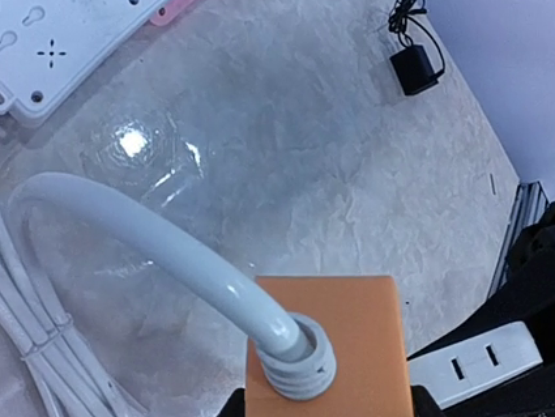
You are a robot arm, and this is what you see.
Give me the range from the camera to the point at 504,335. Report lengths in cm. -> 13.2 cm
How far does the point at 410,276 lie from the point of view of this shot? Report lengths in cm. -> 41.0 cm
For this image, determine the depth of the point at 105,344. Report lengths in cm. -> 22.7 cm
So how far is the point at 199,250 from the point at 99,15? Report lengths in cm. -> 18.9 cm
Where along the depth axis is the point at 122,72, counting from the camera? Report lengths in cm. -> 27.5 cm
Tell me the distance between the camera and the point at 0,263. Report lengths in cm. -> 16.8 cm
